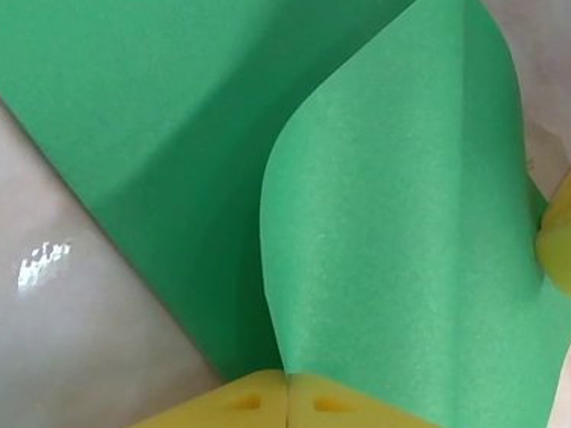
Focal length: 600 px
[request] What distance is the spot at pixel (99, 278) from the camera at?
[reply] 0.091 m, roughly.
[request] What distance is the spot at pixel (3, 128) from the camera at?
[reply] 0.086 m, roughly.
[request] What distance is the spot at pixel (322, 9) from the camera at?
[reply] 0.118 m, roughly.
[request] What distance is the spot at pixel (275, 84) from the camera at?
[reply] 0.110 m, roughly.
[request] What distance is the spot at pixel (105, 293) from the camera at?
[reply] 0.091 m, roughly.
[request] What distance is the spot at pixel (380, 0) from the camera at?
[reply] 0.127 m, roughly.
